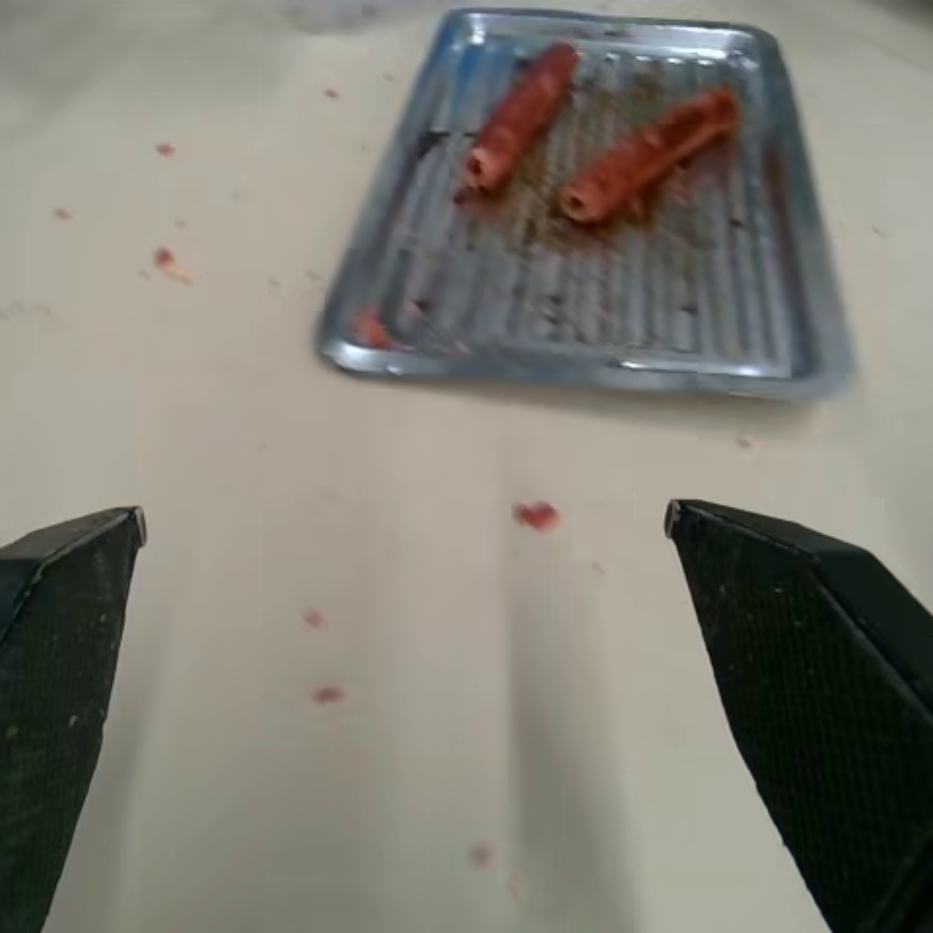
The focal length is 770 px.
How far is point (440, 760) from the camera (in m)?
0.16
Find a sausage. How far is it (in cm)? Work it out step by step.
Position in the image: (634, 164)
Edges: (635, 133), (663, 175)
Apparent size = √((663 - 635)² + (175 - 133)²) = 50 px
Actual size ≈ 1.7 cm
Depth = focal length × actual size / apparent size = 770 × 1.7 / 50 = 26.2 cm
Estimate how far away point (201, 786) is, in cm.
15.4
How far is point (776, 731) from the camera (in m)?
0.08
